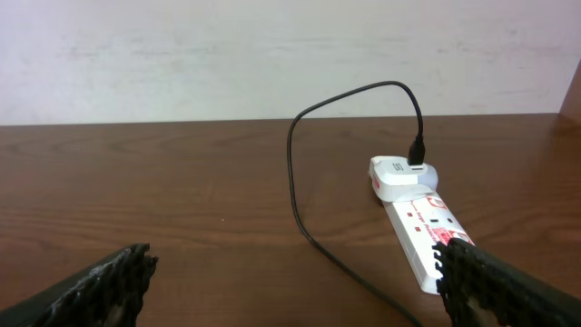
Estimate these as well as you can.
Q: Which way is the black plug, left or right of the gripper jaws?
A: Right.
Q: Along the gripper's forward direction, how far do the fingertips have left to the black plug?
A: 24.1 cm.
